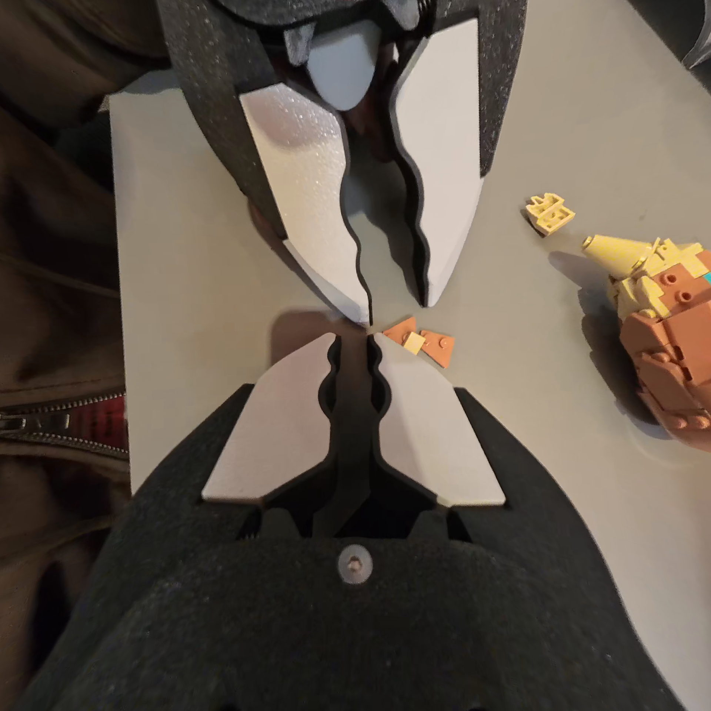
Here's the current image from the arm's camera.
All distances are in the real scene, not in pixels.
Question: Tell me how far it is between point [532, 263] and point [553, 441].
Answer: 8.7 cm

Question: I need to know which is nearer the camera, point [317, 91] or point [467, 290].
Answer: Point [317, 91]

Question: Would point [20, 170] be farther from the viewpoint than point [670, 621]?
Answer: Yes

